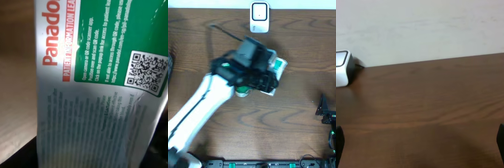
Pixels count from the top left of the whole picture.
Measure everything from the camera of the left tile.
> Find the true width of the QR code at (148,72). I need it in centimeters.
1.3 cm
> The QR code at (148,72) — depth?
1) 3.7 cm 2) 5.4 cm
2
